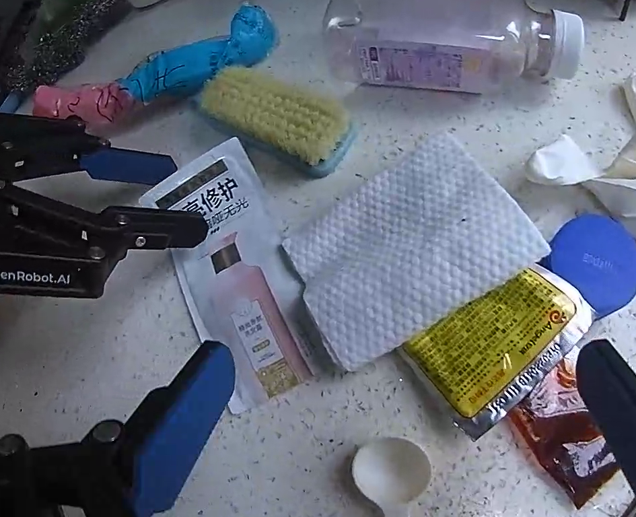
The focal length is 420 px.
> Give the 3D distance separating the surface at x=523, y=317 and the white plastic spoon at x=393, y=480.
8.0 centimeters.
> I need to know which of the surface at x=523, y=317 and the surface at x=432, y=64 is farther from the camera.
The surface at x=432, y=64.
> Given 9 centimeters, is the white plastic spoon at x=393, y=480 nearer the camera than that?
No.
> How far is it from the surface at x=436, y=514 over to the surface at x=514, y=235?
11.6 centimeters.
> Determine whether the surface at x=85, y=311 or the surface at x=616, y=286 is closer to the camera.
The surface at x=616, y=286.
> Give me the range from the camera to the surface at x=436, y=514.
13.6 centimeters.
